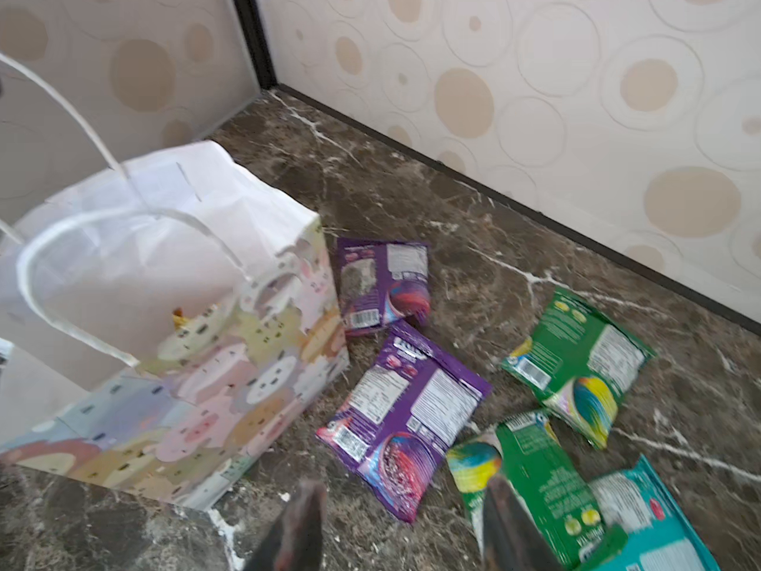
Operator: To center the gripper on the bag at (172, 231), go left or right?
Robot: Left
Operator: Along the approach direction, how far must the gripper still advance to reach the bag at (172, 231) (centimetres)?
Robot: 25.9 cm
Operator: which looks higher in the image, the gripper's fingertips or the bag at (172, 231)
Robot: The bag at (172, 231)
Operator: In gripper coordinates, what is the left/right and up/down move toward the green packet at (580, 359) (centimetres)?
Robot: 21.6 cm to the right and 20.5 cm down
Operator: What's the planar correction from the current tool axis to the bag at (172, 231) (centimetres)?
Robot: 19.2 cm to the left and 3.4 cm down
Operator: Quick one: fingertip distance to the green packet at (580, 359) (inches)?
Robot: 17.0 in
